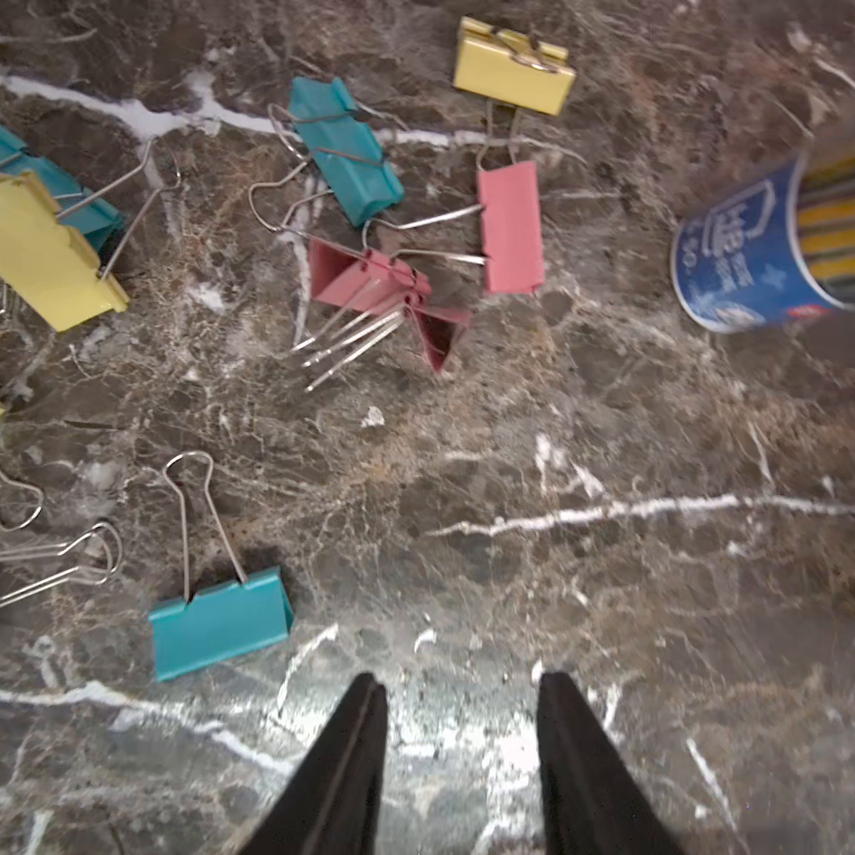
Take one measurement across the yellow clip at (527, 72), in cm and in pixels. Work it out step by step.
Real span ≈ 5.2 cm
Endpoints: (457, 50), (571, 86)
Span in the image = √((571 - 457)² + (86 - 50)²) = 120 px
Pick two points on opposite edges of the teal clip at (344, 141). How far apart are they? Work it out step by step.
Real span ≈ 2.6 cm
Endpoints: (314, 160), (368, 127)
Span in the image = √((368 - 314)² + (160 - 127)²) = 63 px
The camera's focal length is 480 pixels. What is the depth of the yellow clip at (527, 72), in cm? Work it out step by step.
Depth = focal length · real span / span in the image = 480 · 5.2 / 120 = 20.8 cm
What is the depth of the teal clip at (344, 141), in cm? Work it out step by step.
Depth = focal length · real span / span in the image = 480 · 2.6 / 63 = 19.8 cm
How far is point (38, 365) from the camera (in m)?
0.19
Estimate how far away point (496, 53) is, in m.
0.20
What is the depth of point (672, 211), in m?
0.25
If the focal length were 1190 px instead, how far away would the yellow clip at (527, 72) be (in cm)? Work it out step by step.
Depth = focal length · real span / span in the image = 1190 · 5.2 / 120 = 51.6 cm
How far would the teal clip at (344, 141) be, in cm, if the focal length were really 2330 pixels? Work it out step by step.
Depth = focal length · real span / span in the image = 2330 · 2.6 / 63 = 96.2 cm
